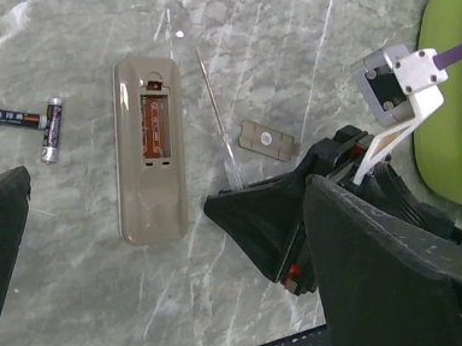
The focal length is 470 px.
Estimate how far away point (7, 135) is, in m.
0.305
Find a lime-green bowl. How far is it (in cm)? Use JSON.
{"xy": [446, 137], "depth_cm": 43.9}
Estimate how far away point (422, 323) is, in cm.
7.5
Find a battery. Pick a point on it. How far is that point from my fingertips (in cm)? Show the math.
Where the fingertips would meet: at (166, 184), depth ≈ 14.9 cm
Battery: at (54, 106), depth ≈ 31.3 cm
Forward = object depth − fingertip depth = 31.3 − 14.9 = 16.4 cm
Right of the fingertips ≈ -8.1 cm
Down from the fingertips ≈ -3.2 cm
Straight-line distance = √(forward² + right² + down²) = √(16.4² + (-8.1)² + (-3.2)²) = 18.6 cm
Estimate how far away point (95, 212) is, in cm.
32.8
